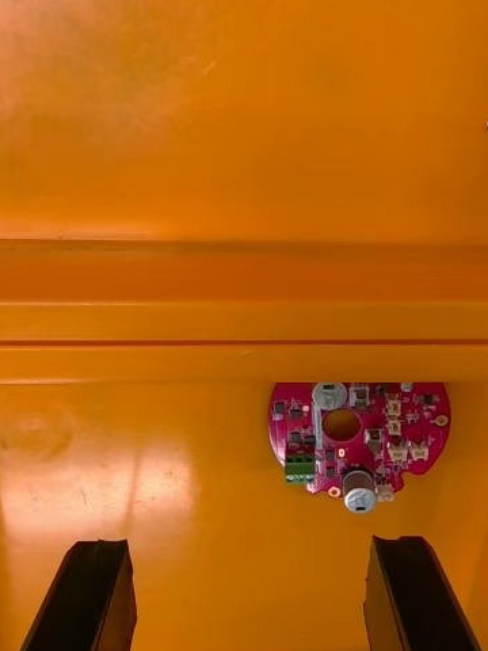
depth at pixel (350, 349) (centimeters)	19.3
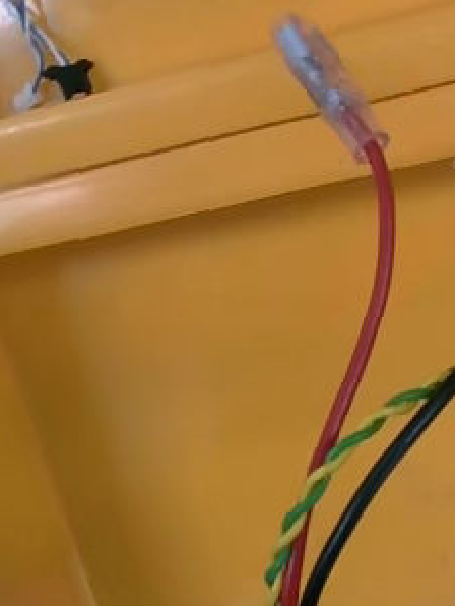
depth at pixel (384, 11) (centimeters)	22.7
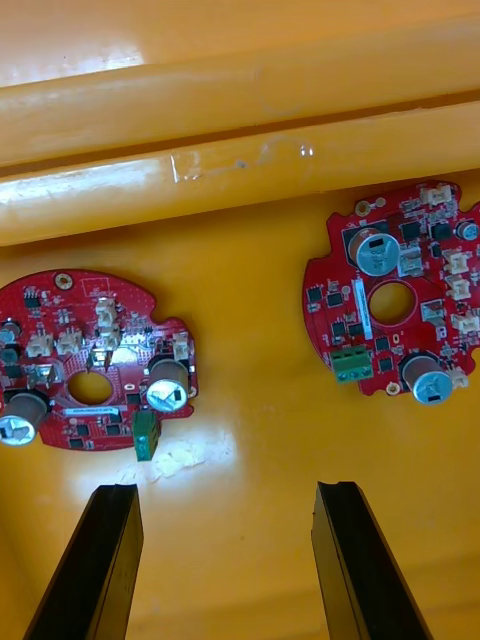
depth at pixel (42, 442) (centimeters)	18.4
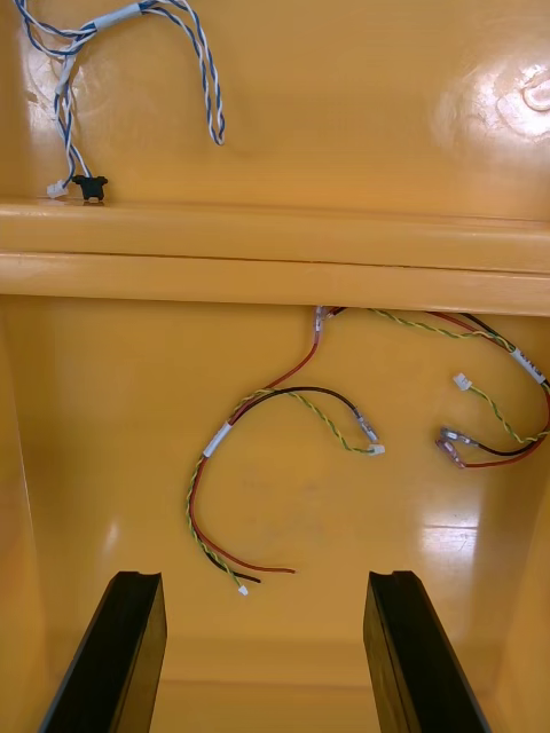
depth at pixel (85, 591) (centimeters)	28.3
